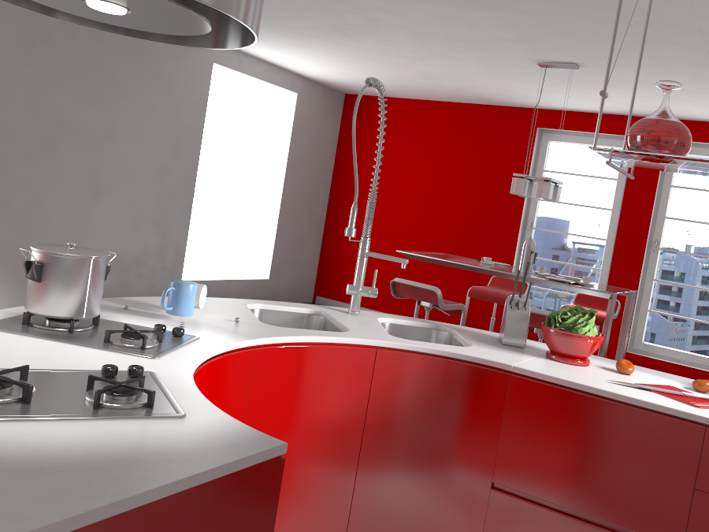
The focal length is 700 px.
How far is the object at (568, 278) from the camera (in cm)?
546.5
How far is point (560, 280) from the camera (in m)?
4.973
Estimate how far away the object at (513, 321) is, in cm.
272.1
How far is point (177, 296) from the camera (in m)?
2.085
